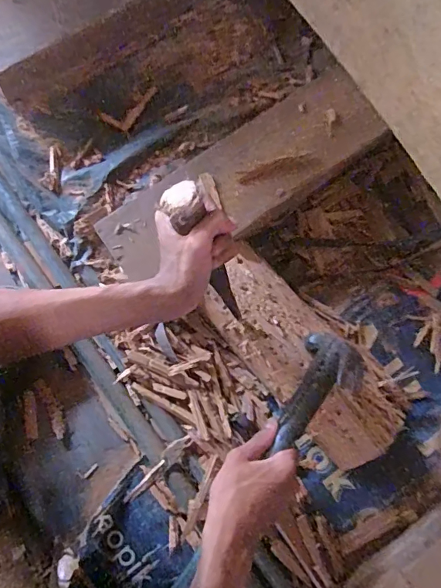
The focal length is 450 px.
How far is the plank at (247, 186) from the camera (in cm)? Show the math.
Opposite edges: (118, 264), (367, 101)
Actual size ≈ 39.2 cm
Size in pixels = sqrt((367 - 118)^2 + (264 - 101)^2) = 298 px
Distance from the camera = focal length * actual size / size in pixels = 450 * 39.2 / 298 = 59.2 cm
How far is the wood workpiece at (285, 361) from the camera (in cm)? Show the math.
Opposite edges: (226, 265), (390, 446)
Actual size ≈ 30.6 cm
Size in pixels = sqrt((390 - 226)^2 + (446 - 265)^2) = 244 px
Distance from the camera = focal length * actual size / size in pixels = 450 * 30.6 / 244 = 56.4 cm
